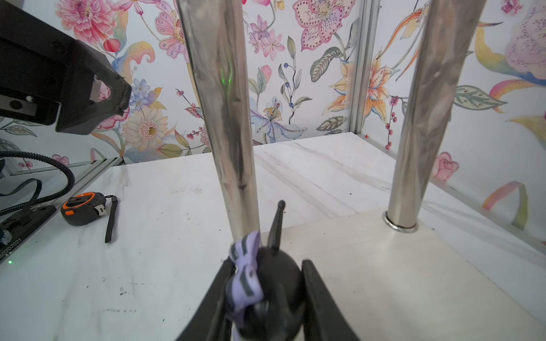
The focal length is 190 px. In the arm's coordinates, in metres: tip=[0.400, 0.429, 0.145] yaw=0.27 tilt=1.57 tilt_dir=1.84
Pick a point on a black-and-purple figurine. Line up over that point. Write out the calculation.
Black-and-purple figurine: at (266, 283)
Going straight down, the gripper lands at: (263, 270)
Error right in the image ≈ 0.002 m
Error up in the image ≈ -0.017 m
Image right, in the arm's axes = (cos(yaw), sin(yaw)) = (cos(0.27), sin(0.27)) = (0.964, 0.267)
Image up, in the arm's axes = (-sin(yaw), cos(yaw)) = (-0.267, 0.964)
Move = error right · image right + error up · image up = 0.002 · (0.964, 0.267) + (-0.017) · (-0.267, 0.964) = (0.006, -0.016) m
Goal = tip + move = (0.400, 0.429) + (0.006, -0.016) = (0.406, 0.413) m
Length of the move = √(0.006² + (-0.016)²) = 0.017 m
Lined up to begin with (within 0.02 m)? 0.017 < 0.02, so yes
